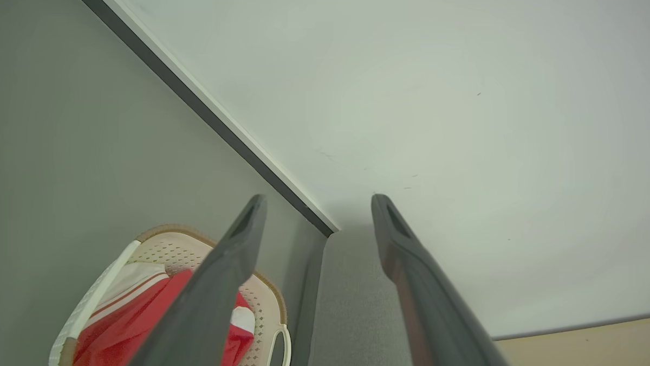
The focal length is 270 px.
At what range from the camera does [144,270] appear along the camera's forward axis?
0.39m

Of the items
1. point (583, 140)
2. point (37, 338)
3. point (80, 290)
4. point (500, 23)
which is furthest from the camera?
point (583, 140)

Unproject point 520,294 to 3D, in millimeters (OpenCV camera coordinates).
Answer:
(818, 467, 1066)

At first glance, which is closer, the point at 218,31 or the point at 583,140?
the point at 218,31

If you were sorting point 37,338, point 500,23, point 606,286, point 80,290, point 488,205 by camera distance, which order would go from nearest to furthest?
point 37,338
point 80,290
point 500,23
point 488,205
point 606,286

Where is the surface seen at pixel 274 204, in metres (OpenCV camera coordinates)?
(-0.144, 0.061, 0.753)

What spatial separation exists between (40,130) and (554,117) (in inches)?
39.76

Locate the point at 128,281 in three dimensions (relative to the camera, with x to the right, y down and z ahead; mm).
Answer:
(-307, 154, 383)

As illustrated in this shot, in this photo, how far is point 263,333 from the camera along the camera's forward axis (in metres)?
0.47

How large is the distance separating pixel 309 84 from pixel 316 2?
15.0cm

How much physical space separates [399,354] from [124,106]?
735mm

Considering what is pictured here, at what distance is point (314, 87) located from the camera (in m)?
0.58

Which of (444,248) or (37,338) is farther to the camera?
(444,248)

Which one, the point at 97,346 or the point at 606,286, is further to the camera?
the point at 606,286

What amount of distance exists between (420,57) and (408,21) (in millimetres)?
73

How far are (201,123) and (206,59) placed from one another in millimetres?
181

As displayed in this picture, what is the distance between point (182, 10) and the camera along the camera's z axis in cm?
49.6

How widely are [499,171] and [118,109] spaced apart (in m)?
0.91

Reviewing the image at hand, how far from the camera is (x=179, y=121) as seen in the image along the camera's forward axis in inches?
24.87

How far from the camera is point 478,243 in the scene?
34.42 inches

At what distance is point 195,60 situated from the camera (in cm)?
55.3

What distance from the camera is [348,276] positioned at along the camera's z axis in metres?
0.63

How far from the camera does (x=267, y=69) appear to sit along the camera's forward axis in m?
0.56
